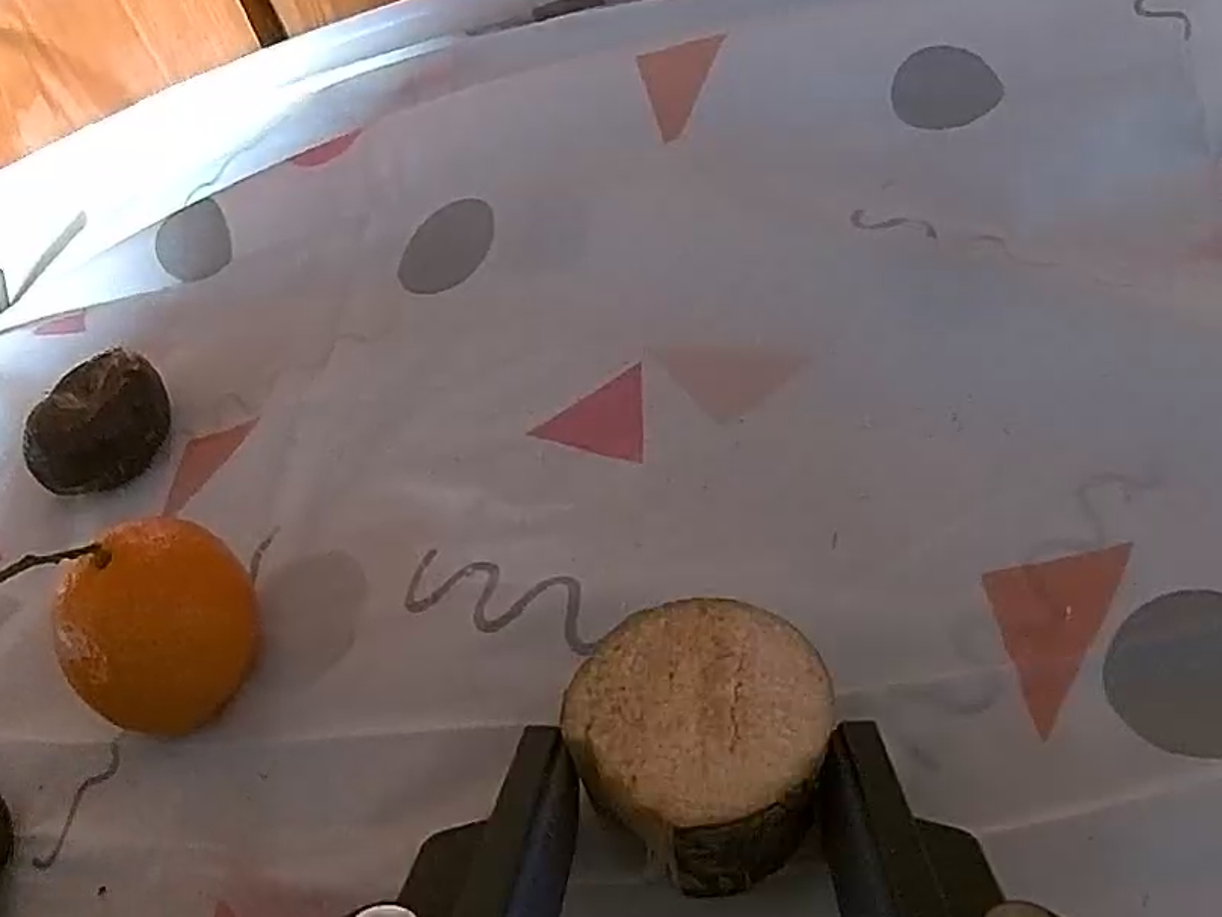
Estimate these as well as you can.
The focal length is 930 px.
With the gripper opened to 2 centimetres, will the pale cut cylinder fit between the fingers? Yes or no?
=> no
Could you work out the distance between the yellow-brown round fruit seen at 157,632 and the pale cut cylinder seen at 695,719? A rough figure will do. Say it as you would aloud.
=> nine centimetres
